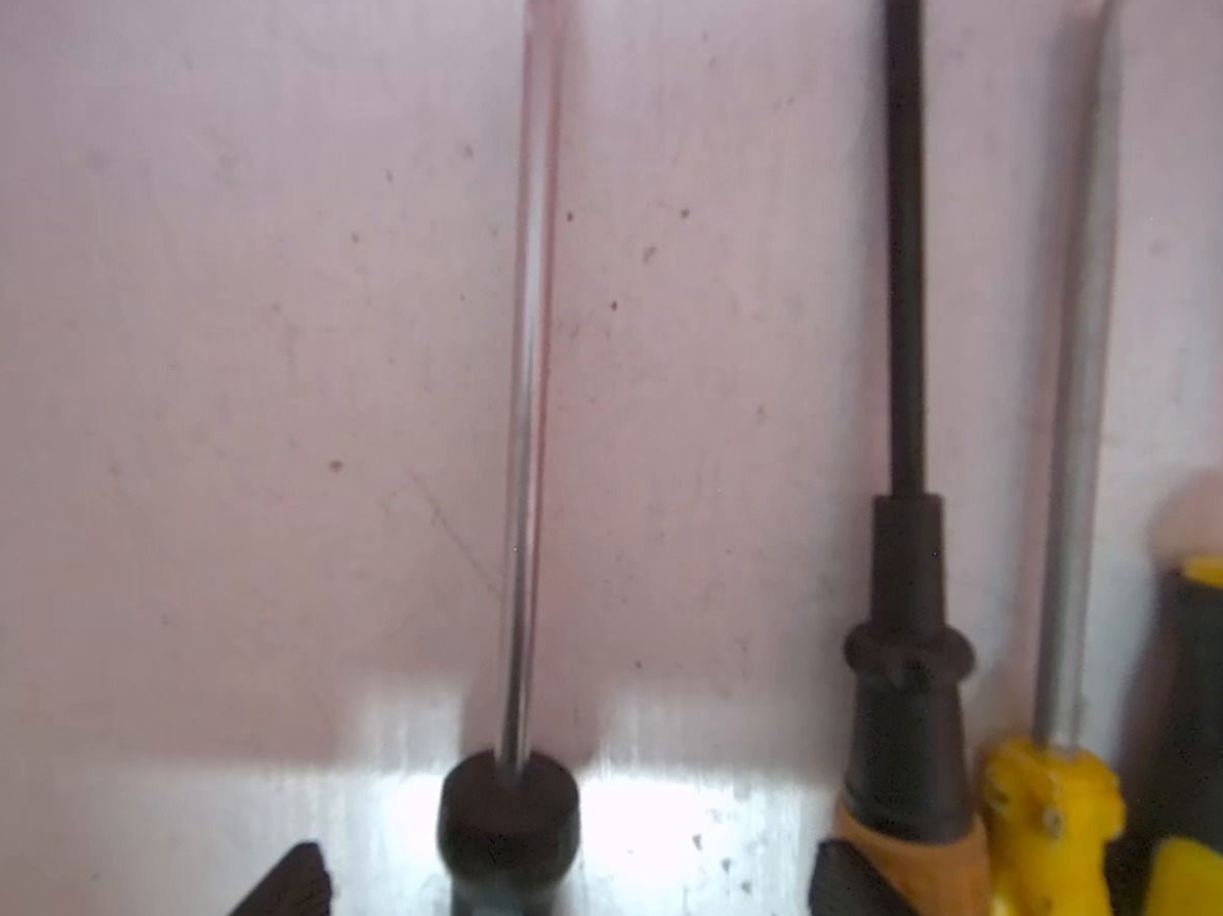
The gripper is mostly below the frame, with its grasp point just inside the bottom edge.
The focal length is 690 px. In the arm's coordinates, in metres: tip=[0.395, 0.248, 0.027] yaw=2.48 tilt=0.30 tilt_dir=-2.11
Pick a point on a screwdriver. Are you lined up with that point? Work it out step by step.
Screwdriver: at (507, 816)
Going straight down, the gripper lands at: (596, 816)
Offset right in the picture ≈ -0.011 m
Offset up in the picture ≈ 0.011 m
Picture right, in the arm's axes = (cos(yaw), sin(yaw)) = (cos(2.48), sin(2.48)) = (-0.789, 0.614)
Picture up, in the arm's axes = (-sin(yaw), cos(yaw)) = (-0.614, -0.789)
Move = offset right × picture right + offset up × picture up = -0.011 × (-0.789, 0.614) + 0.011 × (-0.614, -0.789) = (0.002, -0.015) m
New position = tip + move = (0.395, 0.248) + (0.002, -0.015) = (0.397, 0.233) m
Distance to move = √(0.002² + (-0.015)²) = 0.015 m
Lined up (within 0.02 m)? 0.015 < 0.02, so yes
